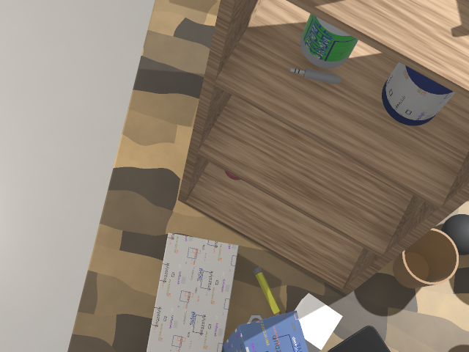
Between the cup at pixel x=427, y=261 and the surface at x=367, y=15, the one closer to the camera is the surface at x=367, y=15.
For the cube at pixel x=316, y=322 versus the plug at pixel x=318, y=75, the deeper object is the cube.
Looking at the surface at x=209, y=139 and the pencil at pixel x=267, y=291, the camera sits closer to the surface at x=209, y=139.
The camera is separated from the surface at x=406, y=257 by 1.30m.
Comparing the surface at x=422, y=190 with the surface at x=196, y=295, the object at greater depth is the surface at x=196, y=295.
